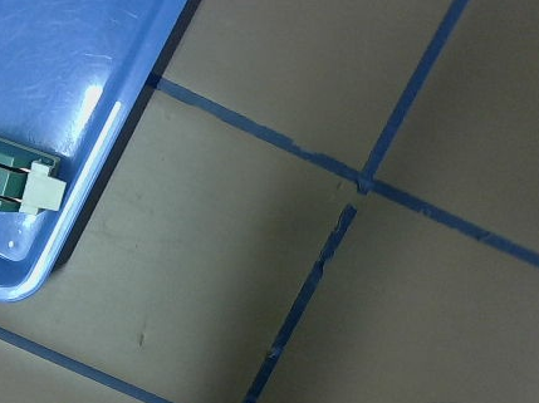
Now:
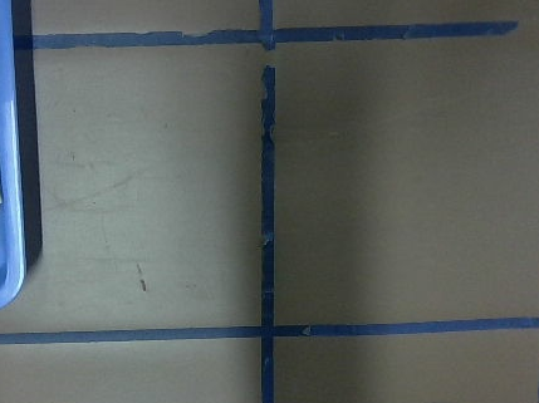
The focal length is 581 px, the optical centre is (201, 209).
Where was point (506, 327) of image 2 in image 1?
out of view
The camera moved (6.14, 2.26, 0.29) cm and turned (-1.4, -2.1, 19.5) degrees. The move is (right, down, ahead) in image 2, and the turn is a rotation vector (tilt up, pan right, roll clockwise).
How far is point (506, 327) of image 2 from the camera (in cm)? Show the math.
In image 1: out of view, so can't triangulate
Depth ≈ 48.6 cm
